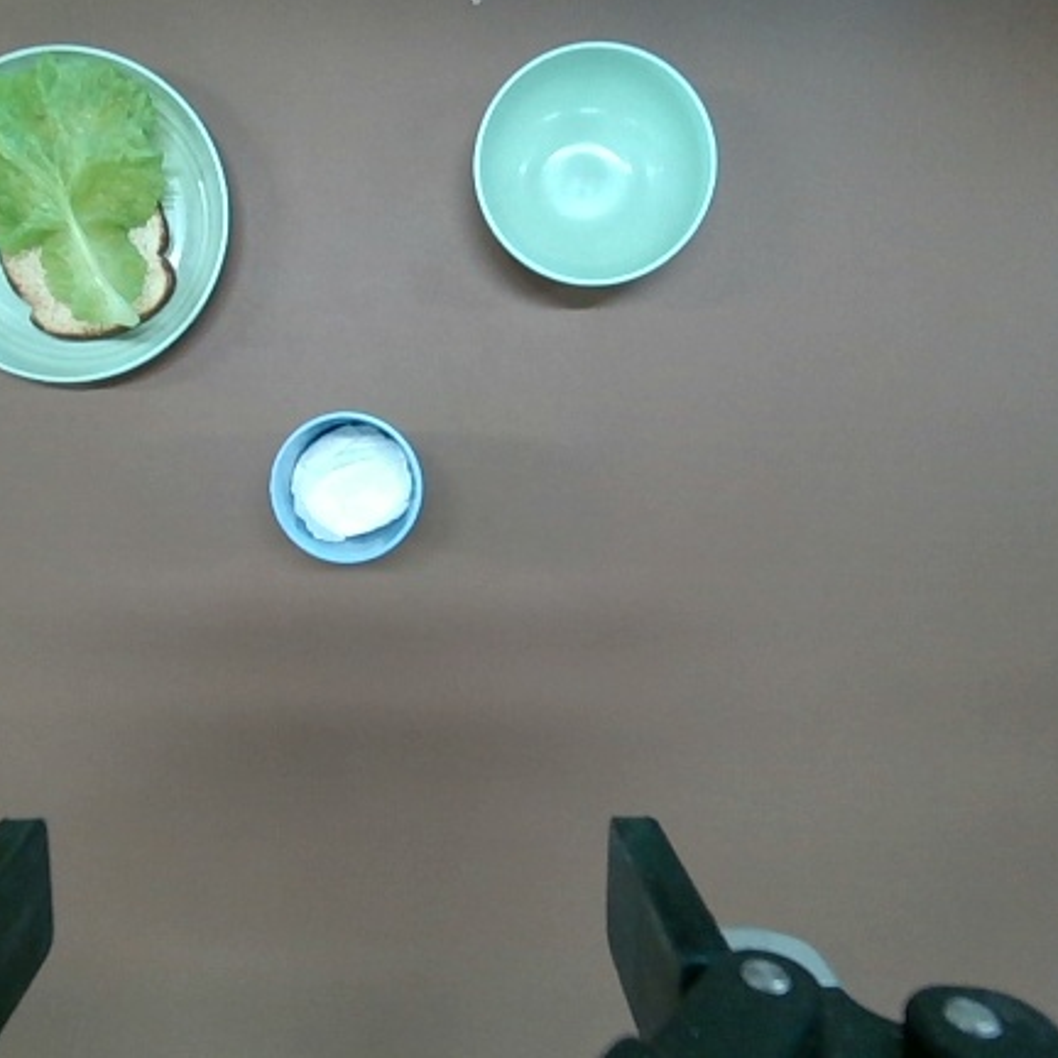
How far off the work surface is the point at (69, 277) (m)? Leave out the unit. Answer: 0.042
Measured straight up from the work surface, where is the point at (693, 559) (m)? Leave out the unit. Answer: 0.000
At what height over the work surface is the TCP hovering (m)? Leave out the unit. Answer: 0.434
